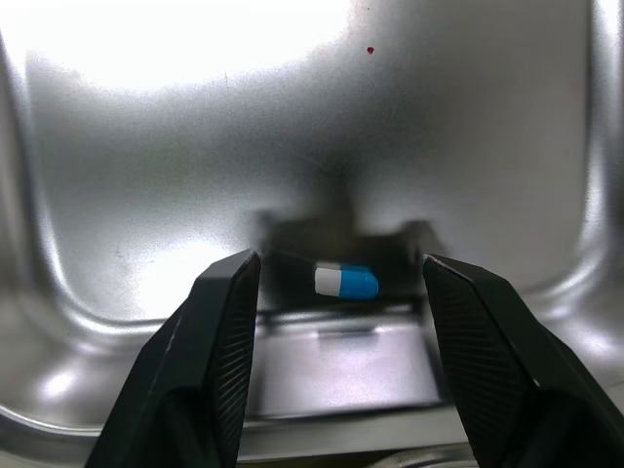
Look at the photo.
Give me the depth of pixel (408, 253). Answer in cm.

11.0

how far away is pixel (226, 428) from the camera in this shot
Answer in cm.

7.0

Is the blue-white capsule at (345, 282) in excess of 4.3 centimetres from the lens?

yes

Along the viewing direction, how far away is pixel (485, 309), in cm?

6.9

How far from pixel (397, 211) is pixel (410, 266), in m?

0.017

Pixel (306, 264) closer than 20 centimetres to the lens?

yes

